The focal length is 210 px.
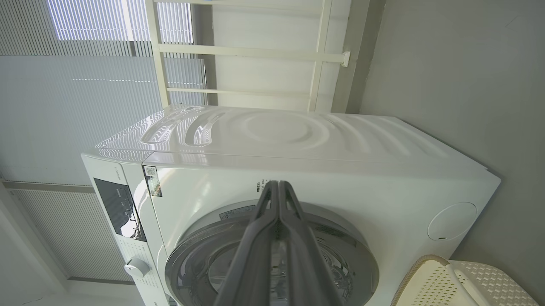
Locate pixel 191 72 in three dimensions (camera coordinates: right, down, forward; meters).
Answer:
(-0.475, -0.574, 1.206)

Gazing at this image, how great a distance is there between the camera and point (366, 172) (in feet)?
1.30

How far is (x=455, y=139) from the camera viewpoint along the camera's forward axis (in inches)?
19.90

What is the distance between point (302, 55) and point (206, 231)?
1118mm

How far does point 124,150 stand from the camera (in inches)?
15.94

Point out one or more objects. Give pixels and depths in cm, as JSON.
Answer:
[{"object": "dial", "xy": [136, 267], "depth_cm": 48.9}, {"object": "control panel", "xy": [119, 208], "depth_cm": 41.3}]

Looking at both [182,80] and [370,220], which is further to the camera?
[182,80]

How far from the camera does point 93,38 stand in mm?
1122

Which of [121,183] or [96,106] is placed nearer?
[121,183]

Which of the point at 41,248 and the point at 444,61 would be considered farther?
the point at 41,248

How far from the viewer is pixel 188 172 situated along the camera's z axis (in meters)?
0.37

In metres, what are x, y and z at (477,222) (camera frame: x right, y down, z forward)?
(0.456, 0.115, 0.447)

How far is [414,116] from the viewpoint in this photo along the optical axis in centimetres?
64.7

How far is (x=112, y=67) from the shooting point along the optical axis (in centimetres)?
120.5

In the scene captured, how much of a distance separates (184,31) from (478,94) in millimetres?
1273

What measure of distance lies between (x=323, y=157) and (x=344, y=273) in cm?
26.9

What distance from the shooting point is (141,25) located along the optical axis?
110.1 cm

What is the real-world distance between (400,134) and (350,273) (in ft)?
1.37
